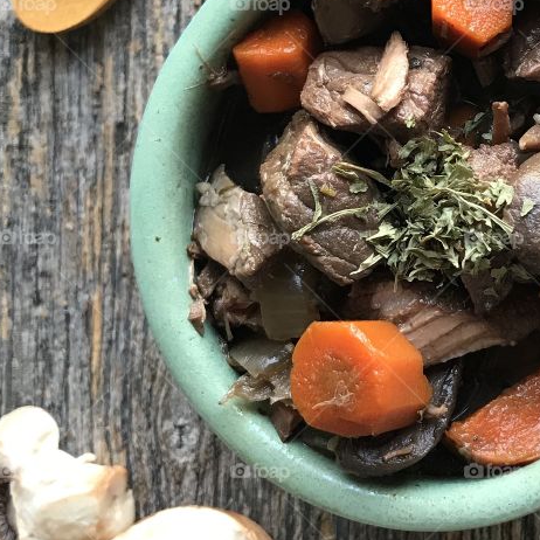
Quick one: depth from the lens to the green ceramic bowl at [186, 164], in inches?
About 15.1 inches.
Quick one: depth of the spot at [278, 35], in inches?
About 15.0 inches.
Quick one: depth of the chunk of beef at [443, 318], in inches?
About 14.7 inches.
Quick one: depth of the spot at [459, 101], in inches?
About 15.4 inches.
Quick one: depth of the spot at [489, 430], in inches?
About 14.9 inches.
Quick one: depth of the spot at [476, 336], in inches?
About 14.8 inches.
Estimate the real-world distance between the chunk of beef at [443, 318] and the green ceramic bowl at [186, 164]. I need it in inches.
2.3 inches or so.
